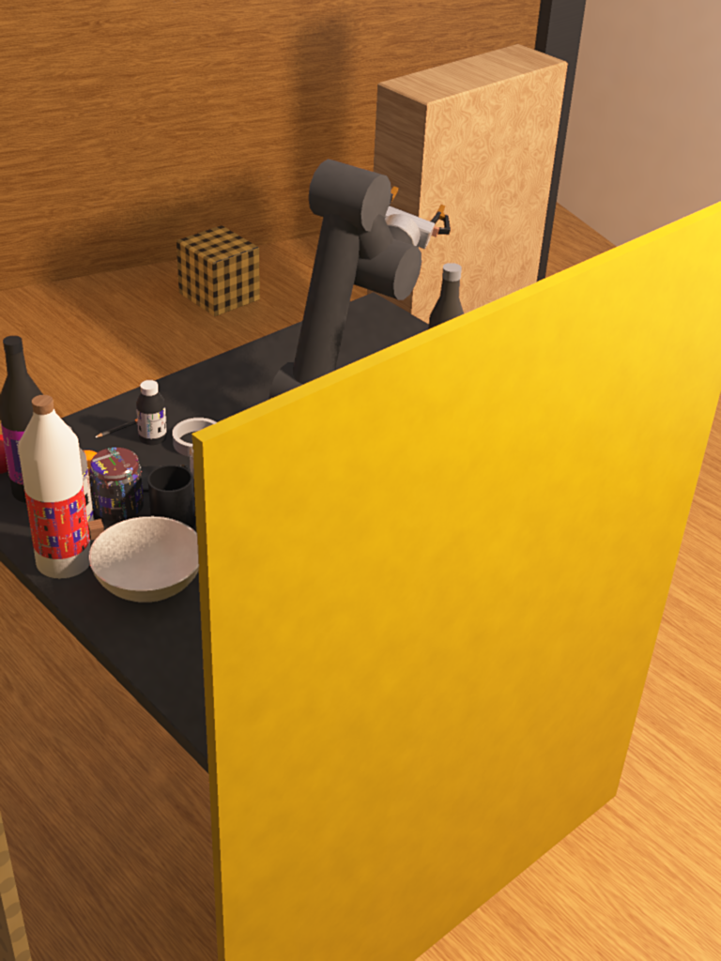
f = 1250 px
The direct distance between the bowl at pixel <145, 558> and the mug at pixel <172, 494> works out to 0.11 m.
Measured in 3D, the distance from the bottle at pixel <151, 414> to the cube at pixel <95, 528> is 0.28 m.
Along the camera's viewing axis, the cube at pixel <95, 528> is 2.06 m out.
